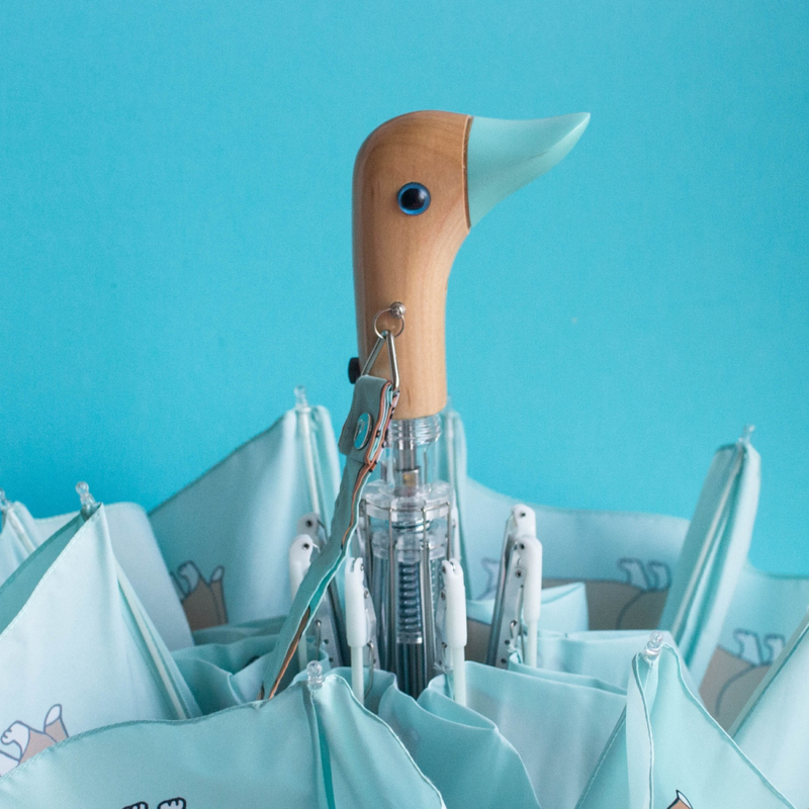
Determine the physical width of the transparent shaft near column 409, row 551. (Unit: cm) 3.1 cm
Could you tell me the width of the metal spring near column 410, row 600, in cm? 0.8 cm
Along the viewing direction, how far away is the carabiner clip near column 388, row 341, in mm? 446 mm
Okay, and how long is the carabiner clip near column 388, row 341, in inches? 1.2 in
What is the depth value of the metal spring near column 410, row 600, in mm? 479 mm
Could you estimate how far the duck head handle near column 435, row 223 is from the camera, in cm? 44.1 cm
